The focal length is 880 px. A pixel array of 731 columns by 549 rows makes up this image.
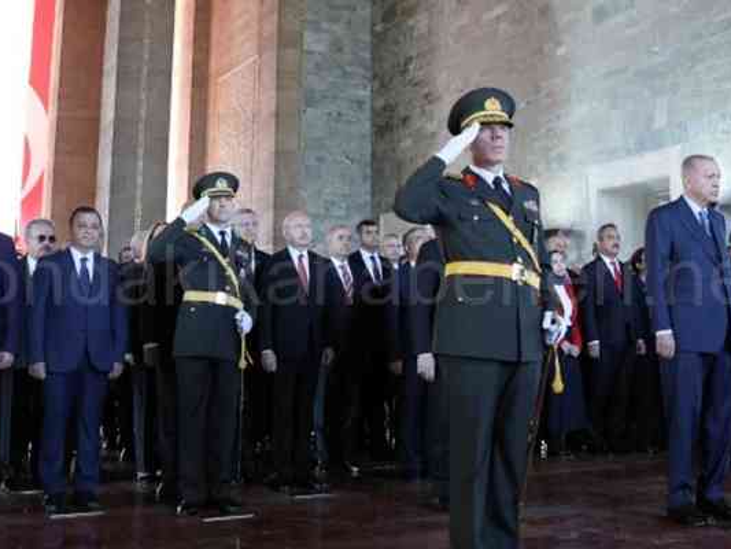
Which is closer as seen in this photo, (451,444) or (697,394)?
(451,444)

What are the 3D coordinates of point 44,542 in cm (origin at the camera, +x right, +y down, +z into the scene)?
(-126, 106, 350)

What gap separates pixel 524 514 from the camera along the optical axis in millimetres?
3859

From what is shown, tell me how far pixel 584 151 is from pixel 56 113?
11102mm

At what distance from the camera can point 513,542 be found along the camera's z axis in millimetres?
2711

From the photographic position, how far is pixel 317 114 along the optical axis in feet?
49.1

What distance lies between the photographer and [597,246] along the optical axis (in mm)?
6864

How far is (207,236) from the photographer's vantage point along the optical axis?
4.30 m

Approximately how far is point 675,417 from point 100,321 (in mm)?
2852

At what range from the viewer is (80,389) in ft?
14.9

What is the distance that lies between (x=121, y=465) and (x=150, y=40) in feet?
34.5

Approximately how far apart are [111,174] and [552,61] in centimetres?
754

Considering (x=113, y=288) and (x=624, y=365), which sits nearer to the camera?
(x=113, y=288)

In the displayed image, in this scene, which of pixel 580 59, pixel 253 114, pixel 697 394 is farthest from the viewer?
pixel 253 114

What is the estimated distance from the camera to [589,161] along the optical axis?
11679 millimetres

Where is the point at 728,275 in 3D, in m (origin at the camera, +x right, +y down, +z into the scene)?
(1.62, 0.00, 3.85)

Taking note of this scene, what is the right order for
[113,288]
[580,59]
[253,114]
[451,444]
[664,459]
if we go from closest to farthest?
[451,444], [113,288], [664,459], [580,59], [253,114]

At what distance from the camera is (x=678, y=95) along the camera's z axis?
1042 cm

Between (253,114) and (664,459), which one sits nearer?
(664,459)

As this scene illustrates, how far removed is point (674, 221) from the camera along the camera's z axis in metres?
3.88

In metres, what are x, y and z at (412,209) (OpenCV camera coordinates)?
(0.14, -0.20, 2.71)

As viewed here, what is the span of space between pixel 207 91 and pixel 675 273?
14.8 m

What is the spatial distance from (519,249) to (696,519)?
1.53 metres
